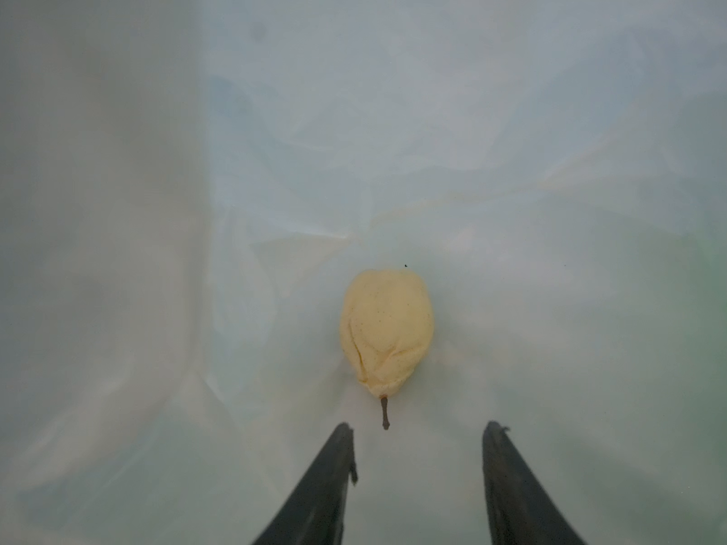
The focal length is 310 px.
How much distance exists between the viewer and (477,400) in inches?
8.09

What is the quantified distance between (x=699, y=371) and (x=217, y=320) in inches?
15.60

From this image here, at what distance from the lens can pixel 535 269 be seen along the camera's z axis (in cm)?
25.1

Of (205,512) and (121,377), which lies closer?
(205,512)

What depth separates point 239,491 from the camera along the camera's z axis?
0.225 meters

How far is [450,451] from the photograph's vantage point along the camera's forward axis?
0.194 meters

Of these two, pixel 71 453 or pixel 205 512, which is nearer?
pixel 205 512

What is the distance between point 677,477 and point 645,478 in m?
0.017

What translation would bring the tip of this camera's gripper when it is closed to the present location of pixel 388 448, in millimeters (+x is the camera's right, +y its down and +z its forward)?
(3, 63, 113)

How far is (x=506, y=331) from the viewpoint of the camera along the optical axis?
8.95 inches

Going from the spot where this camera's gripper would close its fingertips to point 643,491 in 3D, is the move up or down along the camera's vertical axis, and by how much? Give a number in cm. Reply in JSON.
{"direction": "down", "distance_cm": 6.7}

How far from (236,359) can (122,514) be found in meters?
0.108

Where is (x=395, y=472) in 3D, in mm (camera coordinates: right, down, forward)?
(23, 120, 198)

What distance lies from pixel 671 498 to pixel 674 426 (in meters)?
0.039

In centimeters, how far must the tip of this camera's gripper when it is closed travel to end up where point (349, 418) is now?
14.5

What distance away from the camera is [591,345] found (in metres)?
0.200

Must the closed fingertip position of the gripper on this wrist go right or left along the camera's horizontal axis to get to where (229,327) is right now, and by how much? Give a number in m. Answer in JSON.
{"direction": "left", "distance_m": 0.140}

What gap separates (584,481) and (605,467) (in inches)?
0.59

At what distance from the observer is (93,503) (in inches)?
10.01

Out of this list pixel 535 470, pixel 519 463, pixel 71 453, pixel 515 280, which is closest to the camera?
pixel 519 463

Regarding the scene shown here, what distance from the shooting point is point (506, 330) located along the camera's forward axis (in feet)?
0.747

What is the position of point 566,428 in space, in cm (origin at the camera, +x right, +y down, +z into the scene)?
(12.9, 9.3, 17.8)

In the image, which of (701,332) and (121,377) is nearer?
(701,332)

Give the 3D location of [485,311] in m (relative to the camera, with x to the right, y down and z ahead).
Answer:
(0.104, 0.031, 0.243)

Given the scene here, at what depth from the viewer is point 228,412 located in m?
0.264

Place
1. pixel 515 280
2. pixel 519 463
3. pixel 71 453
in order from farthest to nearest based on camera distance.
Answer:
pixel 71 453 → pixel 515 280 → pixel 519 463

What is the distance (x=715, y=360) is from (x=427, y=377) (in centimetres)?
19.4
